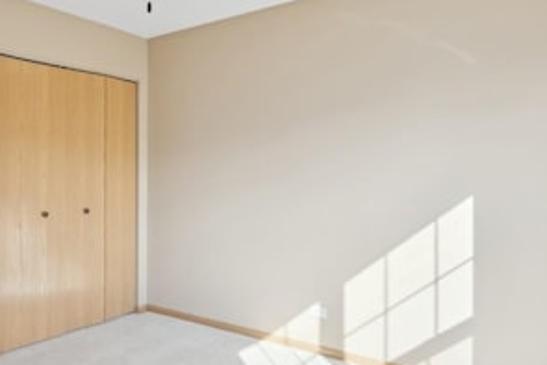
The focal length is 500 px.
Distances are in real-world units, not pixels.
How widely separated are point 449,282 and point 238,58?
7.13 feet

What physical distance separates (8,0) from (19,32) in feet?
0.71

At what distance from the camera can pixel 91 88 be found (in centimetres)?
391

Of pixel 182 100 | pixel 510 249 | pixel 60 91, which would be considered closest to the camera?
pixel 510 249

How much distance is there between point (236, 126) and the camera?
158 inches

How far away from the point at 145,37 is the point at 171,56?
0.33 metres

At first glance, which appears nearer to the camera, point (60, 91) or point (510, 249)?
point (510, 249)

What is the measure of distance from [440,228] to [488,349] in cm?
70

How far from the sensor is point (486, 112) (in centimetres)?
315

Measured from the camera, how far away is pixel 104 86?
13.3 feet

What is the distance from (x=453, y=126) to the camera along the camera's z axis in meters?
3.24

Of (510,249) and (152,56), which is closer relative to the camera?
(510,249)

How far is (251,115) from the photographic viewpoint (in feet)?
12.9

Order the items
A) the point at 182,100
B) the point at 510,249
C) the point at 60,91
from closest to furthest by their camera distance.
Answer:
the point at 510,249, the point at 60,91, the point at 182,100

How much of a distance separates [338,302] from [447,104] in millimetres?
1436

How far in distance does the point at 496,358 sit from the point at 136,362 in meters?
2.12

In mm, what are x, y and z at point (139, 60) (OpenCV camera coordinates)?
(-1224, -1104, 4390)

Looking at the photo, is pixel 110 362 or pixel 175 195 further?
pixel 175 195

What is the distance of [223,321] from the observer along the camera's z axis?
13.3 ft

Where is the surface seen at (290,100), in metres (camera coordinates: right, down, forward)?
(0.08, -0.59, 3.77)

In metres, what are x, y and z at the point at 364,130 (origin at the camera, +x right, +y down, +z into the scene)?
(0.55, -0.34, 3.50)

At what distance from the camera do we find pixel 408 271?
3341 millimetres

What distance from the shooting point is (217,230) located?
4091 millimetres
